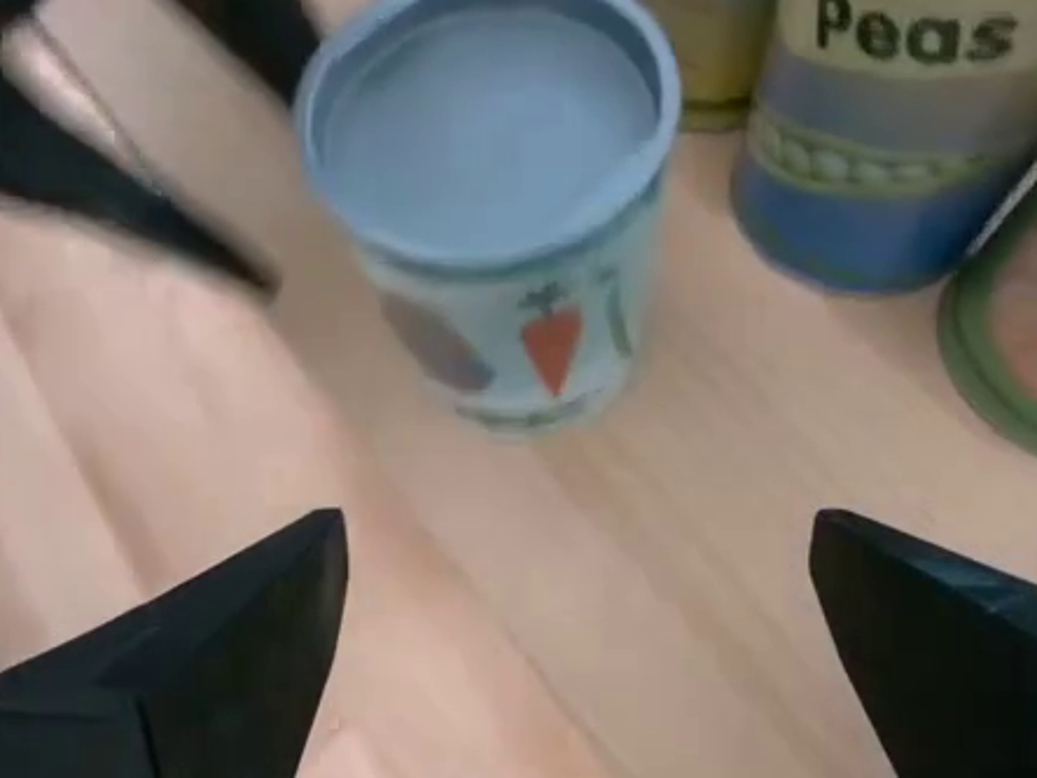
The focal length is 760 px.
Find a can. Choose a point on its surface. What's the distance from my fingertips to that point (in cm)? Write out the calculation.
Where the fingertips would meet: pixel (592, 537), depth ≈ 10.9 cm
Can: pixel (489, 192), depth ≈ 13.0 cm
Forward = object depth - fingertip depth = 13.0 - 10.9 = 2.1 cm
Right of the fingertips ≈ -1.6 cm
Down from the fingertips ≈ -5.5 cm
Total distance = √(forward² + right² + down²) = √(2.1² + (-1.6)² + (-5.5)²) = 6.1 cm
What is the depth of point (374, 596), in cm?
32.7
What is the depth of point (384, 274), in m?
0.132
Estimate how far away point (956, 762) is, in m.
0.079
